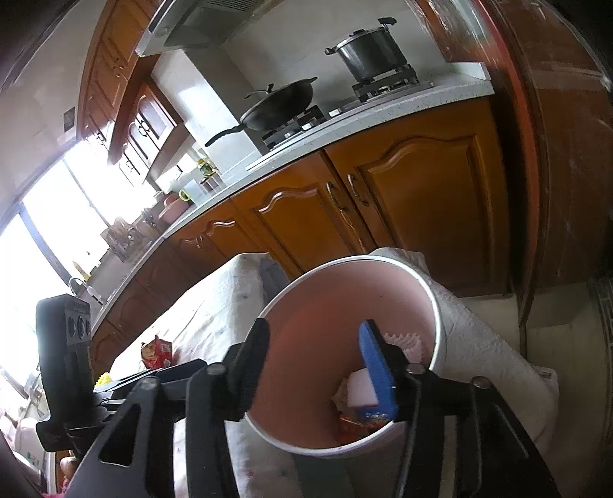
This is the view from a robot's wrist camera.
far object the spot at pixel x=467, y=341 vs the spot at pixel x=137, y=280 - The spot at pixel x=137, y=280.
far object the spot at pixel x=424, y=161 vs the spot at pixel x=264, y=218 - The spot at pixel x=264, y=218.
far object the spot at pixel x=394, y=84 vs the spot at pixel x=135, y=174 - The spot at pixel x=135, y=174.
the spot at pixel x=212, y=376 z distance from camera - 73 mm.
real distance the spot at pixel x=212, y=376 to the spot at pixel x=394, y=84 - 821 mm.
